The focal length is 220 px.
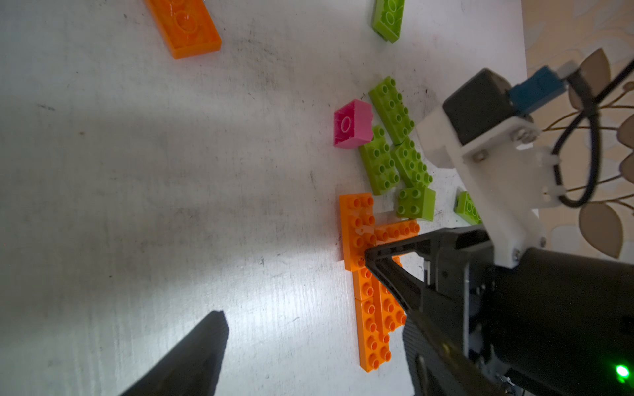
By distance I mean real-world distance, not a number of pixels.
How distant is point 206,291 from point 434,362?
0.453 feet

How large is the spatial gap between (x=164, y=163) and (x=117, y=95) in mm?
43

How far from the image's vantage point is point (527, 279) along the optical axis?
10.4 cm

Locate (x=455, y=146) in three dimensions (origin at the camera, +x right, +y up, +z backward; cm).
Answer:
(8.2, 2.8, -12.9)

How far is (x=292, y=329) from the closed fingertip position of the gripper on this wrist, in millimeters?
101

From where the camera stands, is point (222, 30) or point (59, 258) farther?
point (222, 30)

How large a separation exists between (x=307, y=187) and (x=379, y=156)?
8.1 cm

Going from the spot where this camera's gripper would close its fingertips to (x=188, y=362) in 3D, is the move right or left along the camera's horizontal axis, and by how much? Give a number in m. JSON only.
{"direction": "left", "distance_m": 0.040}

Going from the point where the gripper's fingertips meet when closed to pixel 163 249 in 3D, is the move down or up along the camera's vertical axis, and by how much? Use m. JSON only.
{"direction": "up", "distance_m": 0.020}

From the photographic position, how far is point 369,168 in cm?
22.4

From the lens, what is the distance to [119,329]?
0.127 meters

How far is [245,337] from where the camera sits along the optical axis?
0.532 ft

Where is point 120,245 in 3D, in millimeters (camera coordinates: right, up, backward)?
(-114, -26, -129)

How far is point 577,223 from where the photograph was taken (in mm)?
492

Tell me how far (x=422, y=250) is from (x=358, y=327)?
4.09 inches

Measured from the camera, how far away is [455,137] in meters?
0.130

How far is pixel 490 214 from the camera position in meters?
0.114

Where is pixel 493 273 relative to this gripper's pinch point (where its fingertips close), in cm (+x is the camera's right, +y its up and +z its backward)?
(8.8, 1.5, -1.5)

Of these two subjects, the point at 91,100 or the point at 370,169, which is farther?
the point at 370,169

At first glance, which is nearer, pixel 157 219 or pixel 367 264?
pixel 157 219

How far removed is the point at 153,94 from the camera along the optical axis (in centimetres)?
14.0

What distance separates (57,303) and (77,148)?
0.254ft

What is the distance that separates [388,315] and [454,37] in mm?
377

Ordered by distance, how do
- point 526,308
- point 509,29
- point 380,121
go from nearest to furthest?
point 526,308, point 380,121, point 509,29

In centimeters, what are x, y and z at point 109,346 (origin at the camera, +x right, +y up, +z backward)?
(-11.7, -7.9, -12.5)

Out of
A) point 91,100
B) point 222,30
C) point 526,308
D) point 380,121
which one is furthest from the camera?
point 380,121

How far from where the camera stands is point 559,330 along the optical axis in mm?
92
